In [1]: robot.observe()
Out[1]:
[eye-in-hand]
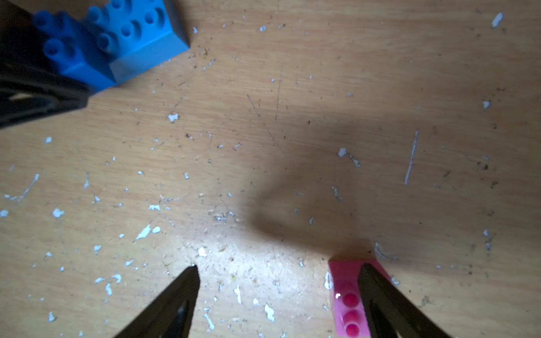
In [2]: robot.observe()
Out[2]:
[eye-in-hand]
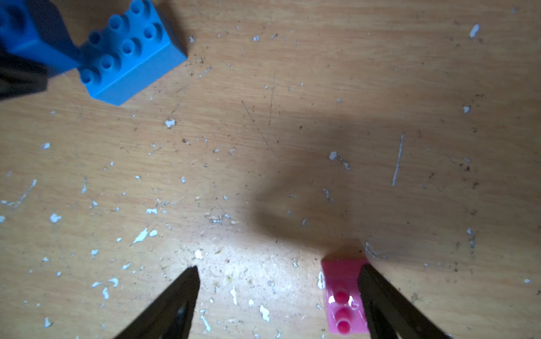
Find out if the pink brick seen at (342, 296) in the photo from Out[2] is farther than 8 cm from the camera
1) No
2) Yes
2
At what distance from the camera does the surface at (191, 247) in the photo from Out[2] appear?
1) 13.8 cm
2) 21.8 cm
1
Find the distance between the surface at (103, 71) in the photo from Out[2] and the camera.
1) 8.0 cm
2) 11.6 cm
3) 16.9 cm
2
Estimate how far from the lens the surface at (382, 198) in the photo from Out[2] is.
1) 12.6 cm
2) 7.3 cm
1
